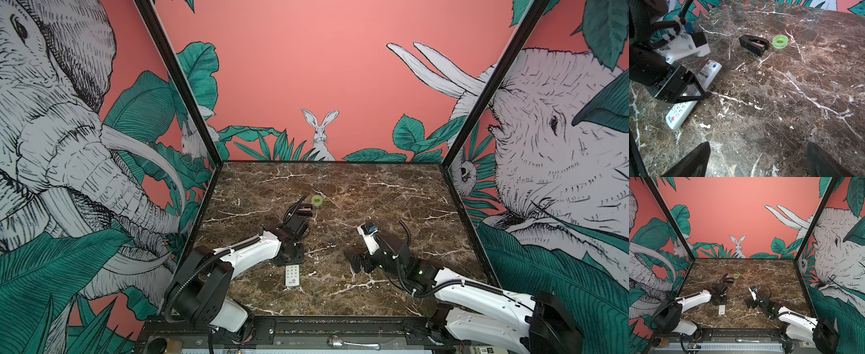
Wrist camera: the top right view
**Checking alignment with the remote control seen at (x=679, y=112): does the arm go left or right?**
left

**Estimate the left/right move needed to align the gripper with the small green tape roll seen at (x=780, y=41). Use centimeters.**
8.3 cm right

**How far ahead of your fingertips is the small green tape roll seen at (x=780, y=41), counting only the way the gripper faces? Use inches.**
around 12.2 in

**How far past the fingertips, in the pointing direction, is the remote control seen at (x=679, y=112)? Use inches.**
around 5.2 in

